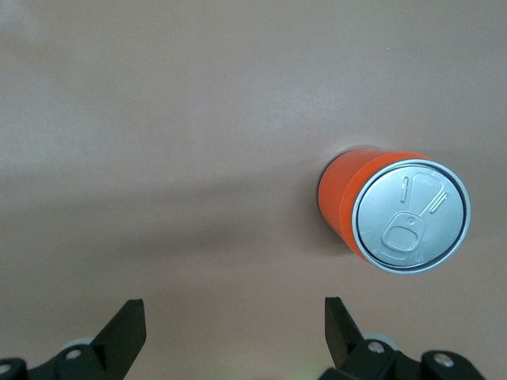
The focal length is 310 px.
In camera coordinates, the orange can has a depth of 16.5 inches.
On the wrist cam picture, the orange can is away from where the fingers aim, vertically, by 0.3 inches up.
Relative to my fingers, the orange can is on my right.
